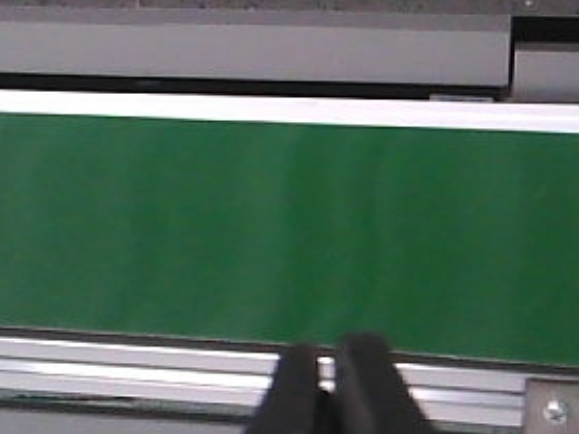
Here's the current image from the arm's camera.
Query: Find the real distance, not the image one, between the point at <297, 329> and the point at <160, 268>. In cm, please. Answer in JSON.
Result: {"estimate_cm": 5.8}
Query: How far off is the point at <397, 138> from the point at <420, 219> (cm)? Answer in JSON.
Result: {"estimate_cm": 6.2}
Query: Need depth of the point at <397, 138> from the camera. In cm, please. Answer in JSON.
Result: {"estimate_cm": 41.9}
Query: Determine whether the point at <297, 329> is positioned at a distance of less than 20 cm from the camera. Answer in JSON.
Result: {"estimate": false}
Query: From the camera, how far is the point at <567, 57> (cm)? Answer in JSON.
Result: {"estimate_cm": 59.4}
